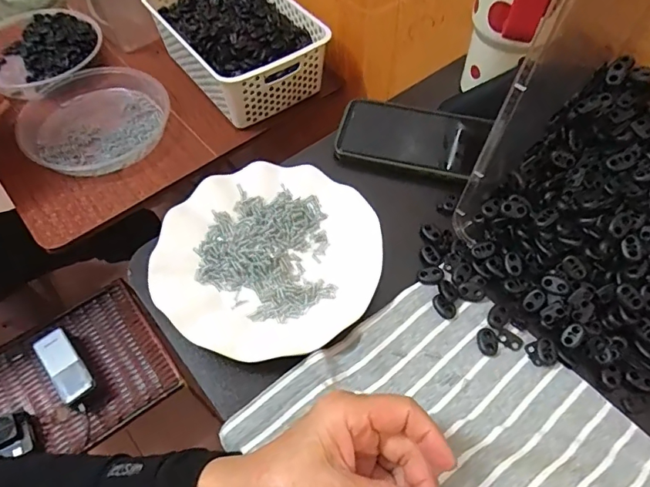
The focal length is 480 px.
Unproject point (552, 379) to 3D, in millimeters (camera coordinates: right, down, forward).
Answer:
(169, 101, 353)

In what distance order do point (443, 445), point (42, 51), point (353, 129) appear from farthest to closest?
point (42, 51) > point (353, 129) > point (443, 445)

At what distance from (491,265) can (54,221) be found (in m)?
0.63

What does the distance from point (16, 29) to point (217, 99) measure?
46.0cm

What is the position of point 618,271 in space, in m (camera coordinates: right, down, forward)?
(0.221, 0.021, 0.359)

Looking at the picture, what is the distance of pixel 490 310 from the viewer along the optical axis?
380mm

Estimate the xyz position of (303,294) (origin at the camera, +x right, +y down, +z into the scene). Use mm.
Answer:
(-18, 42, 389)

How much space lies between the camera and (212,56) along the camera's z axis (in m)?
0.77

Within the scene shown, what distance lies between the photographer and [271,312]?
0.38 metres

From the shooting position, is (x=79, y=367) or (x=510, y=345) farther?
(x=79, y=367)

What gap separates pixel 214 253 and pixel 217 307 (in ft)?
0.16

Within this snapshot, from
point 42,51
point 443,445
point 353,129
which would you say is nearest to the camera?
point 443,445

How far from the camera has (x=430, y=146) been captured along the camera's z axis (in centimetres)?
64.9

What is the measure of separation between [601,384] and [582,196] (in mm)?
144

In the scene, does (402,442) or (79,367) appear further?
(79,367)

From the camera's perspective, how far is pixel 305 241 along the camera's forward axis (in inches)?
16.52

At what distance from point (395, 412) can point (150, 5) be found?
827mm

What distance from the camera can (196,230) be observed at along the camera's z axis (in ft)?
1.35

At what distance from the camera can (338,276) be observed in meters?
0.40

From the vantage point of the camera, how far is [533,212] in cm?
38.4

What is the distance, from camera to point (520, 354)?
36.6 cm

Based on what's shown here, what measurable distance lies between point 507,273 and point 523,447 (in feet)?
0.44
